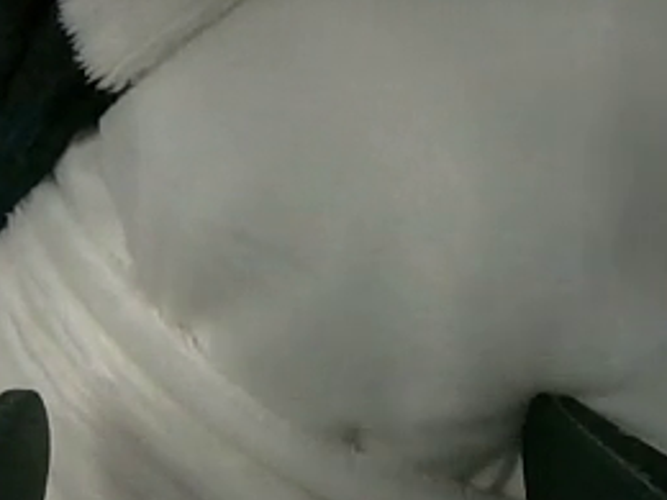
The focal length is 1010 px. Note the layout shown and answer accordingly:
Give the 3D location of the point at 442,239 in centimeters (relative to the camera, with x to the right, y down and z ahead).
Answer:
(1.4, -0.1, 13.3)

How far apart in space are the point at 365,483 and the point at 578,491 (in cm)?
3.5

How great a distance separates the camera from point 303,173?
13.5 centimetres

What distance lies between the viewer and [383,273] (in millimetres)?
135

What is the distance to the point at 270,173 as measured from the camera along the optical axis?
135mm

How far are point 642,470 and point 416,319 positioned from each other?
3.6 centimetres

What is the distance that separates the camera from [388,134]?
13.3cm

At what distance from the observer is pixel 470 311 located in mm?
134

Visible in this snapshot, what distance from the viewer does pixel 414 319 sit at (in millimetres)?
136

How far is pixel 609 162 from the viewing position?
0.425 ft

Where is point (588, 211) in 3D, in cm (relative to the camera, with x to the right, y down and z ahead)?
(3.2, -0.4, 13.1)

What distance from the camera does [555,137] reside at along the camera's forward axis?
0.427 ft

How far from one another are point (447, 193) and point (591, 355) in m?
0.029

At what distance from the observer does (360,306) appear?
0.137 m

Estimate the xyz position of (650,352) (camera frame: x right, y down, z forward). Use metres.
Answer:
(0.041, 0.014, 0.134)
